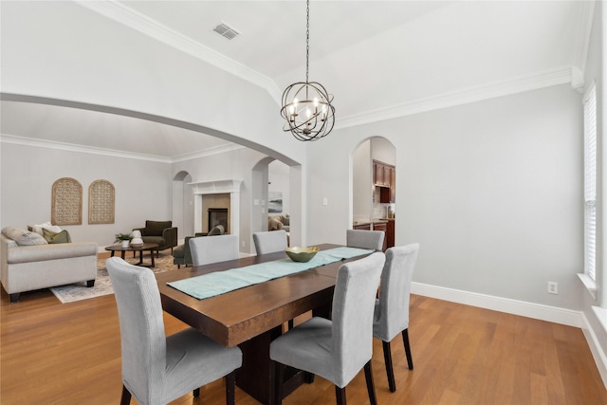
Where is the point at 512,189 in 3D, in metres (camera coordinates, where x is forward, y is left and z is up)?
(3.18, -2.35, 0.15)

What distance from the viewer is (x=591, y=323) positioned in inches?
94.7

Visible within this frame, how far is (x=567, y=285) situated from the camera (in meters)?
2.89

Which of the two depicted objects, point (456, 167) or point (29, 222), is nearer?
point (456, 167)

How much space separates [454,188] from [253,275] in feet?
9.40

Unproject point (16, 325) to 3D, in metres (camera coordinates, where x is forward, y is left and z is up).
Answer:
(2.84, 2.88, -1.24)

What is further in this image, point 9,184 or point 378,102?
point 9,184

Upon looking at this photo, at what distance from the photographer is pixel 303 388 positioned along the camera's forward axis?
190cm

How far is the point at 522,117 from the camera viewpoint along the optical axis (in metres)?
3.13

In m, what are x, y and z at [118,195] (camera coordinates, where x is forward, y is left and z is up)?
(7.47, 4.90, 0.18)

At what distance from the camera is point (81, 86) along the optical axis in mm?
2551

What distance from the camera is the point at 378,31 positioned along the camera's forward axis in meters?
3.14

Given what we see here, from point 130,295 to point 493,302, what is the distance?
3.68 m

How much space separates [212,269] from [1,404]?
4.67 feet

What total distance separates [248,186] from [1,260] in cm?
398

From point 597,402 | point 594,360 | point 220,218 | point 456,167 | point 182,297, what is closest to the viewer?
point 182,297

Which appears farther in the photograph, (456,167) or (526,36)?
(456,167)

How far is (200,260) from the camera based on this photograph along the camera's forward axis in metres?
2.32

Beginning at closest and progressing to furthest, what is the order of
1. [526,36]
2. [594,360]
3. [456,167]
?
[594,360] < [526,36] < [456,167]

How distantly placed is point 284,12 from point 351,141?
2134 mm

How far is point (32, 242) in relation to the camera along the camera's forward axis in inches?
147

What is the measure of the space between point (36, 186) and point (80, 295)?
13.7 feet

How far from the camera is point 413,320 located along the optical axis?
3.00m
